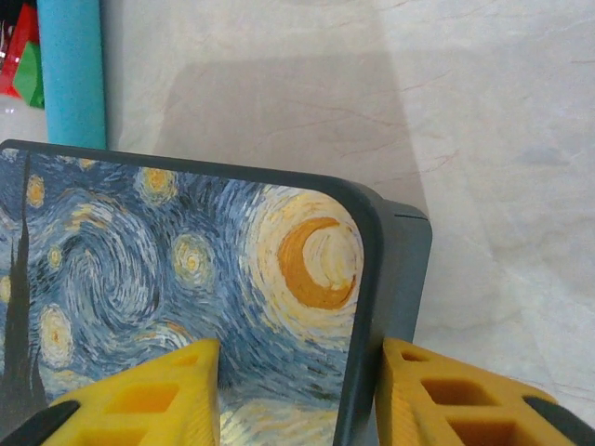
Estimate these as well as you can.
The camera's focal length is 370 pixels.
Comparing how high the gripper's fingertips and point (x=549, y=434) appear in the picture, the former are higher.
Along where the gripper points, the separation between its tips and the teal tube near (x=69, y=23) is 182 millimeters.
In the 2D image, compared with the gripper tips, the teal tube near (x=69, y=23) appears higher.
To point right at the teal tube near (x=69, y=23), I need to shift 138 millimeters to the left and 85 millimeters up.
